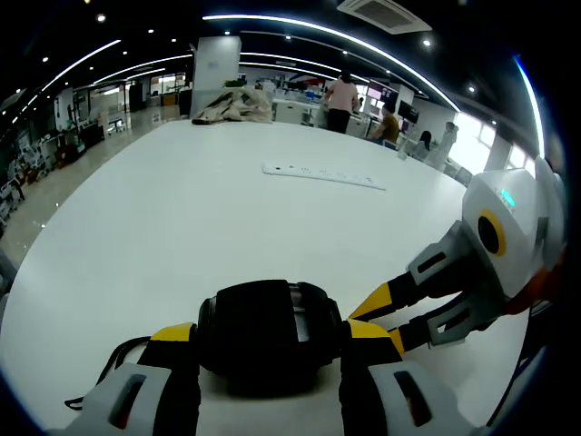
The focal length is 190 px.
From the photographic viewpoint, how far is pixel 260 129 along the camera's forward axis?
25.93 inches

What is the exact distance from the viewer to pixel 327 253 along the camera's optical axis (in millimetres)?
226

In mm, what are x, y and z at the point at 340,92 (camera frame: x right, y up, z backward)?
(929, 2064, -2218)

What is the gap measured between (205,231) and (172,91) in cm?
646.7

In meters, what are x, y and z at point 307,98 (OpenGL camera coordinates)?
(0.792, 3.643, -4.370)

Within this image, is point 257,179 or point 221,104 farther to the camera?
point 221,104

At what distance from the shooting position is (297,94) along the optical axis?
445.7cm

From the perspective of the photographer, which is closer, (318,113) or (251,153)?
(251,153)

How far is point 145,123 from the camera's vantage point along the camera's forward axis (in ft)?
10.942

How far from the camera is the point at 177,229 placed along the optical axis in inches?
8.57

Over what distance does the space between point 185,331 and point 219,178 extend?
0.287 m

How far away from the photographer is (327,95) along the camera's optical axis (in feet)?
8.008

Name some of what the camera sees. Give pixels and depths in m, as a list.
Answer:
- tape (264,316): 0.073 m

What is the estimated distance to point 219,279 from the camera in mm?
179

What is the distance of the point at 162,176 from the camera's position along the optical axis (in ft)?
1.016

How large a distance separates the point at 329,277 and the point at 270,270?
64 mm

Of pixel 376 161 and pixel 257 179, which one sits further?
pixel 376 161

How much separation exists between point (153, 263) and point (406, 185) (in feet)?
2.094
